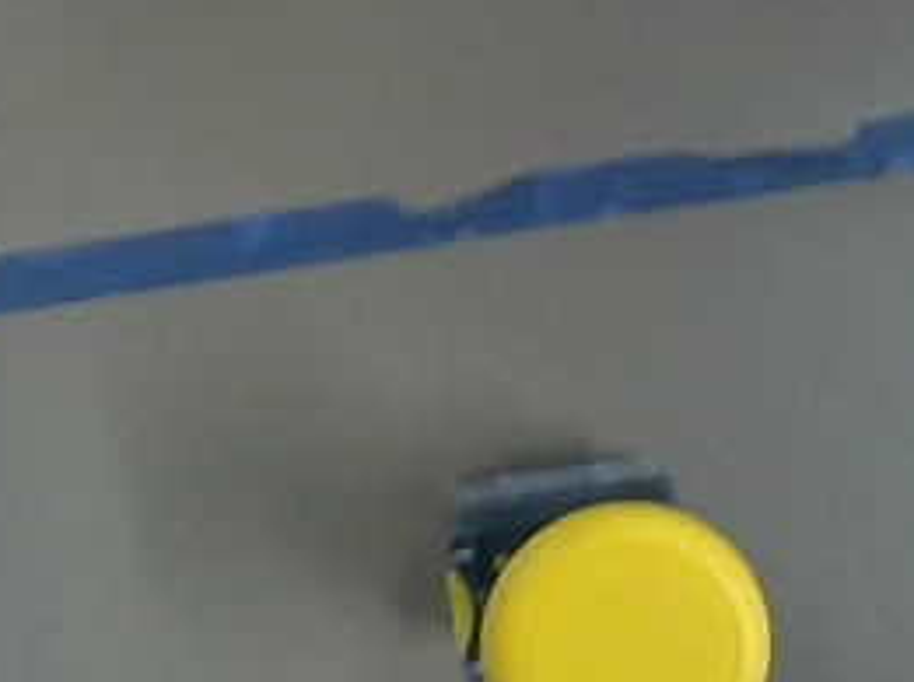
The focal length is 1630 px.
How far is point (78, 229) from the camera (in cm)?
27.6
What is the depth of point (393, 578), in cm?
28.5
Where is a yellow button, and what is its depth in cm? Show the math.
Pixel: (621, 652)
Edges: (485, 645), (768, 645)
Size in pixels = 768 − 485 = 283 px
Physical size ≈ 3.7 cm
Distance = focal length × physical size ÷ size in pixels = 1630 × 3.7 ÷ 283 = 21.3 cm
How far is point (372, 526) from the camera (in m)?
0.28
